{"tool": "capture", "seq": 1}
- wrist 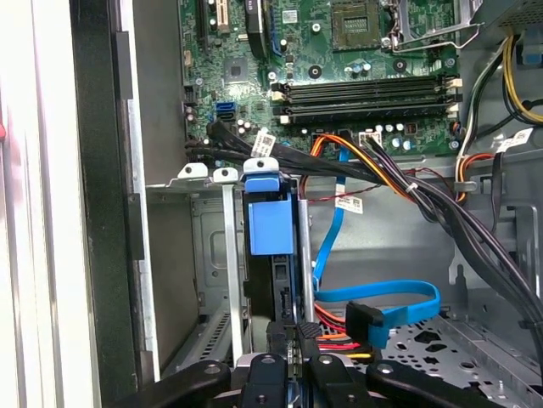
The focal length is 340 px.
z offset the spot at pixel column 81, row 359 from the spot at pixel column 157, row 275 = 124 millimetres
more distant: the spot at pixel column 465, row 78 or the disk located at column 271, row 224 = The spot at pixel column 465, row 78
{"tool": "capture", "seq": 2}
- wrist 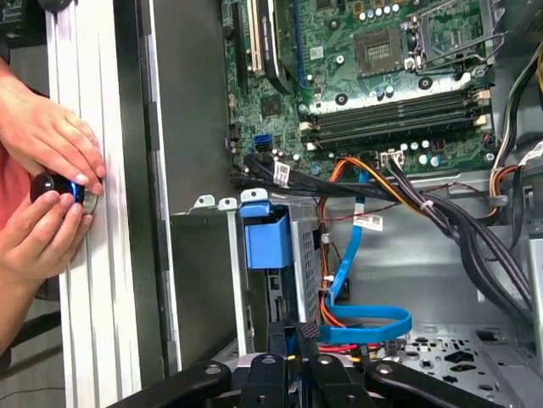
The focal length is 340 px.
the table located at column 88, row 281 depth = 462 millimetres
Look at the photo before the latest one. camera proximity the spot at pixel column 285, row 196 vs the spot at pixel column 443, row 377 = The spot at pixel column 285, row 196
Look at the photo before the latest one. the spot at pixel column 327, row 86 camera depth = 299 millimetres
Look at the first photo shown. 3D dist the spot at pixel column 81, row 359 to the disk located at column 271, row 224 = 303 millimetres
